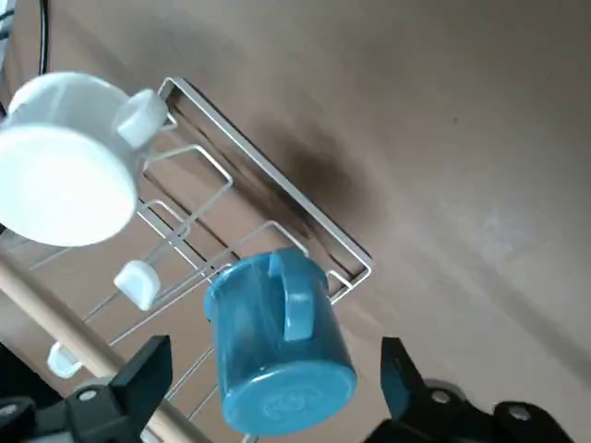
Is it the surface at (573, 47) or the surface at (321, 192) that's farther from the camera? The farther one is the surface at (321, 192).
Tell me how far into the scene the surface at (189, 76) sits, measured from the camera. It's 0.295 metres away.
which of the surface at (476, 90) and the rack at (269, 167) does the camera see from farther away Farther: the rack at (269, 167)
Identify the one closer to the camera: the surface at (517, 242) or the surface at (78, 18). It looks like the surface at (517, 242) is nearer.
